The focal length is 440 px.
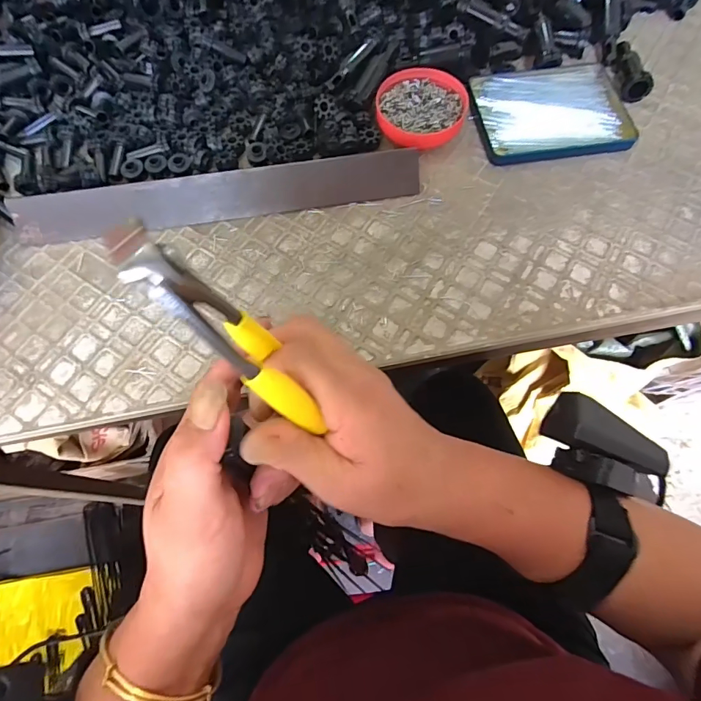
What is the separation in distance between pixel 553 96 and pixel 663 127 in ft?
0.336

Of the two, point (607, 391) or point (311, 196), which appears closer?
point (311, 196)

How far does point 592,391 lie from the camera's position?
641mm

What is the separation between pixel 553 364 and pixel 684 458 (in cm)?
40.5

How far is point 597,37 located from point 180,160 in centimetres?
41.9

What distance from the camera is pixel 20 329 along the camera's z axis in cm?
32.5

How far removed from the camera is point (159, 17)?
405 mm

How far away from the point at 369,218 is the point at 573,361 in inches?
17.92

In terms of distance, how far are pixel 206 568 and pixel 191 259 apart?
0.238 m

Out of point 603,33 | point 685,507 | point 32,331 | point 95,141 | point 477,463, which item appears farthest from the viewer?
point 685,507

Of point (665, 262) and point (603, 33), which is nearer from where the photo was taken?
point (665, 262)

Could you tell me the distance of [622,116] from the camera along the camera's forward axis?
400 mm

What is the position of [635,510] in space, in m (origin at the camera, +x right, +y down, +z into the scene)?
(0.158, 0.089, 0.245)

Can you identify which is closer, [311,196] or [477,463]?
[477,463]

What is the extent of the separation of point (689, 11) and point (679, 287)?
0.362 metres

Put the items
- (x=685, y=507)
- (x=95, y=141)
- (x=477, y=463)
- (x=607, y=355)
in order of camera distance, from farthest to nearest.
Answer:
1. (x=685, y=507)
2. (x=607, y=355)
3. (x=95, y=141)
4. (x=477, y=463)

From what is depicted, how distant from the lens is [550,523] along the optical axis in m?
0.225

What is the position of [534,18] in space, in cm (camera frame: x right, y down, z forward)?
(17.1, -30.8, 40.9)

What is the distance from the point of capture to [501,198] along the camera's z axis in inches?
14.41

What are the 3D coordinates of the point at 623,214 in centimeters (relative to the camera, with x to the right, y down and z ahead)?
(22.3, -11.1, 36.0)

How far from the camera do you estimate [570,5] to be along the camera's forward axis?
0.414 m

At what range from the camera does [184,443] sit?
17.6cm

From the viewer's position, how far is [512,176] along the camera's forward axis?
0.374m
